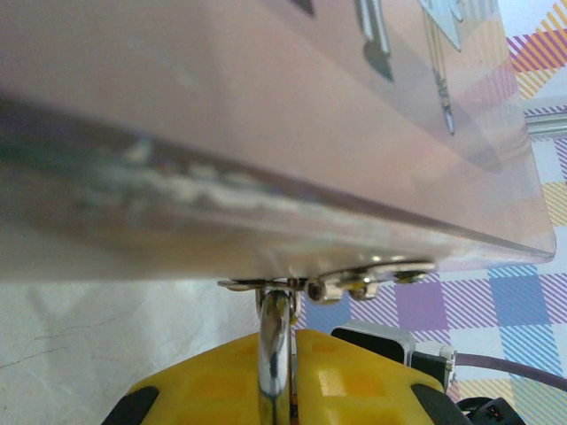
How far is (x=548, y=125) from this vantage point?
2.239 feet

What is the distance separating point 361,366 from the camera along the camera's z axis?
0.07 m

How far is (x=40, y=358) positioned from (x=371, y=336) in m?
0.15

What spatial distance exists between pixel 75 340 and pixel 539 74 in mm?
716

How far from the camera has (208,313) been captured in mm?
351

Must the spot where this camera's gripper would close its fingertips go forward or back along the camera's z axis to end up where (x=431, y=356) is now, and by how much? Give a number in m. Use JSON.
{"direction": "forward", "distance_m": 0.086}

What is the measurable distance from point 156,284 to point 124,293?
0.04m

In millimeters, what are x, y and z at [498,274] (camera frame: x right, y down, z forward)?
(417, 115, 653)

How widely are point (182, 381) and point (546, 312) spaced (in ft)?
2.53

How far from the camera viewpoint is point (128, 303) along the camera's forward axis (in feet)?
0.69

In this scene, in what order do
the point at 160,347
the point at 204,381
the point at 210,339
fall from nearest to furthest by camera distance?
the point at 204,381 < the point at 160,347 < the point at 210,339

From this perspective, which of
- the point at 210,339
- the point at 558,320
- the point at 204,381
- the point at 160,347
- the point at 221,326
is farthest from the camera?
the point at 558,320

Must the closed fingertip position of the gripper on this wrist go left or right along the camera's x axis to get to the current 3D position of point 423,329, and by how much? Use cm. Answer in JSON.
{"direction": "right", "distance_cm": 27.0}

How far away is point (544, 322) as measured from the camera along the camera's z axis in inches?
24.47

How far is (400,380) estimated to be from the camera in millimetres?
63

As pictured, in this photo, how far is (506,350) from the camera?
2.034 ft

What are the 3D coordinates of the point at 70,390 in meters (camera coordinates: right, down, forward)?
(-0.096, 0.081, 0.158)

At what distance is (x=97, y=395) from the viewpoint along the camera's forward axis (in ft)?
0.58

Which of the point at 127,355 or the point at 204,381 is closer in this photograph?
the point at 204,381

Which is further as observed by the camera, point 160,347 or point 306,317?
point 306,317

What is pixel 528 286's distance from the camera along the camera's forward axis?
64.0cm

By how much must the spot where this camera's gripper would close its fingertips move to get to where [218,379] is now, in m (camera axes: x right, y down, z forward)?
(-0.013, -0.002, -0.024)

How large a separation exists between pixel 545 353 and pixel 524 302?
9.0 cm

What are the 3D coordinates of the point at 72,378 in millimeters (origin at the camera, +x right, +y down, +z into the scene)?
(-96, 77, 160)

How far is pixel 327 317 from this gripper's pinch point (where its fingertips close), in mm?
615

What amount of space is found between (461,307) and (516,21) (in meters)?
0.47
